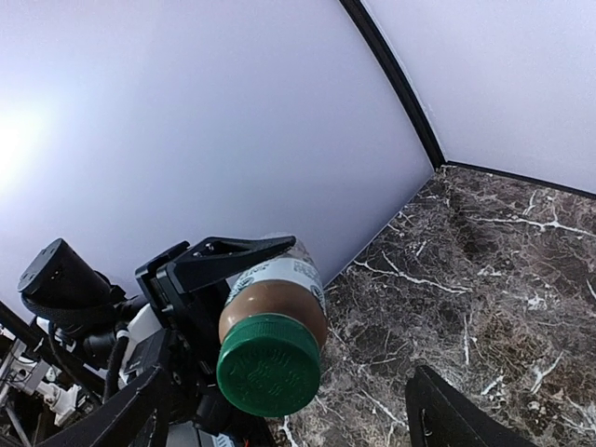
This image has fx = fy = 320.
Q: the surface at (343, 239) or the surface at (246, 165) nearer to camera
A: The surface at (246, 165) is closer to the camera.
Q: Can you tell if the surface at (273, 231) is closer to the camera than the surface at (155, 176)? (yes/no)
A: No
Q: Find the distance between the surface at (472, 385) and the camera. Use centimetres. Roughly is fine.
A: That's 36 cm.
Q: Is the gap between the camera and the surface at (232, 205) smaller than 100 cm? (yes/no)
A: Yes
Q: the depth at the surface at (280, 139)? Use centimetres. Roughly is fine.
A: Roughly 63 cm.
